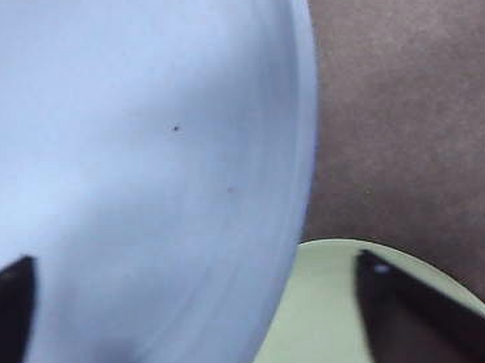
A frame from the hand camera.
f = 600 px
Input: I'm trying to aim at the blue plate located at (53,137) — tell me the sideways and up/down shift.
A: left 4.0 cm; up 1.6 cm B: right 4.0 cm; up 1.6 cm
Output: A: left 4.0 cm; up 1.6 cm
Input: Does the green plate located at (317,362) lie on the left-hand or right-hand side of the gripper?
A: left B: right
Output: B: right
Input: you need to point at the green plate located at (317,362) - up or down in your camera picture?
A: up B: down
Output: B: down
